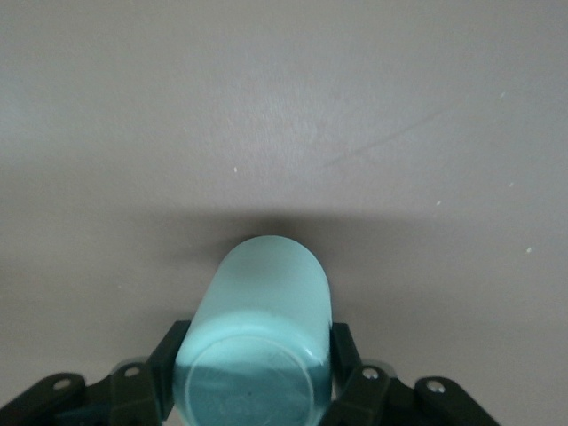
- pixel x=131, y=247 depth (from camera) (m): 0.21
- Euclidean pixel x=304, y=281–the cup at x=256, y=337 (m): 0.05
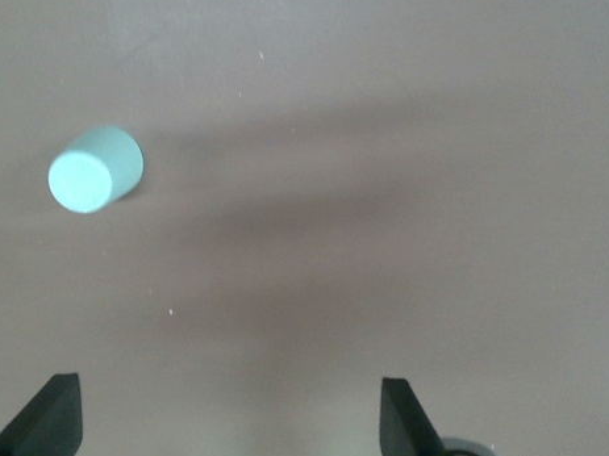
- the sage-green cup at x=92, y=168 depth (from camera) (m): 0.43
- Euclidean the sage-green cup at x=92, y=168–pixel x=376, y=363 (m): 0.39
